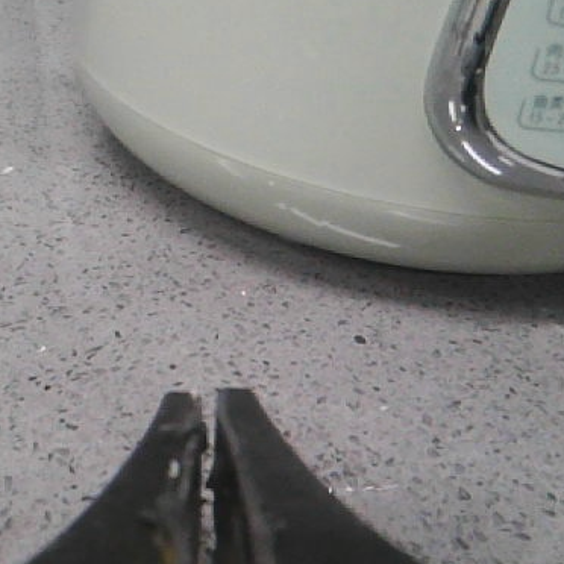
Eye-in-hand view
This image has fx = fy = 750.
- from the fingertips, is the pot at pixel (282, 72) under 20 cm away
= Yes
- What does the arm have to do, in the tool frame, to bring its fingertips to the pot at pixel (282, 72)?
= Right: 2.1 cm; up: 5.2 cm; forward: 9.5 cm
